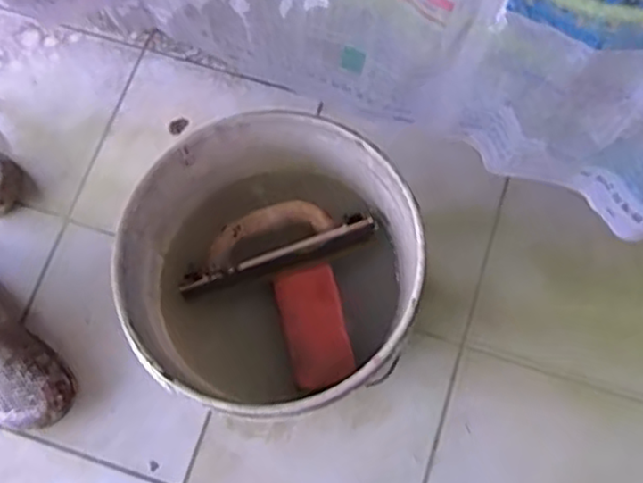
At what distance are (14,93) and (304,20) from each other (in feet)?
2.342

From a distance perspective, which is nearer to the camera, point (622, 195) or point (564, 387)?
point (622, 195)

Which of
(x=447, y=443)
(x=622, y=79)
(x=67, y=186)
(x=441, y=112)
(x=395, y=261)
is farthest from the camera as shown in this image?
(x=67, y=186)

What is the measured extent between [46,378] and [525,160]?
2.278 feet

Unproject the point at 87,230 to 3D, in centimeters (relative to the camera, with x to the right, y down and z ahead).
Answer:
(-35.6, -1.6, 106.9)

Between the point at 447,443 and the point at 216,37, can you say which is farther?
the point at 447,443

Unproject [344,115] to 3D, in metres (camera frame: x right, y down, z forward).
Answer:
(0.023, -0.127, 0.707)

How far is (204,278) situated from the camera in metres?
0.783

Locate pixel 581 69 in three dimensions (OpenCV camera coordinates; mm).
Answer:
(185, -122, 498)

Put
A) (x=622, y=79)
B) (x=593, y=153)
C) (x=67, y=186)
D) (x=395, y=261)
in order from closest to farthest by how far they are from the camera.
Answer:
(x=622, y=79) → (x=593, y=153) → (x=395, y=261) → (x=67, y=186)

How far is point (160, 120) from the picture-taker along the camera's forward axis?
3.596ft

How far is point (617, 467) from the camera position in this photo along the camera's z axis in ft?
3.189

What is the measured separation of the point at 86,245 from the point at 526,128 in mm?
714

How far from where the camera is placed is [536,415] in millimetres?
992

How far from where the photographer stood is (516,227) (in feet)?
3.461

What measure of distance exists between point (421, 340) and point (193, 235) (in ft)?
1.210

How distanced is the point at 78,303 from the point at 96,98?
330 mm

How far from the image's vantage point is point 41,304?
1.036 meters

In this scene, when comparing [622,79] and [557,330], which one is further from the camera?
[557,330]

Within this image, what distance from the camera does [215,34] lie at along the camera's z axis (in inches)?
26.39

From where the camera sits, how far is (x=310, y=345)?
2.532 ft

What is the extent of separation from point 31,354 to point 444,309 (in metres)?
0.582

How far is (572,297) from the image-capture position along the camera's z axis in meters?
1.030
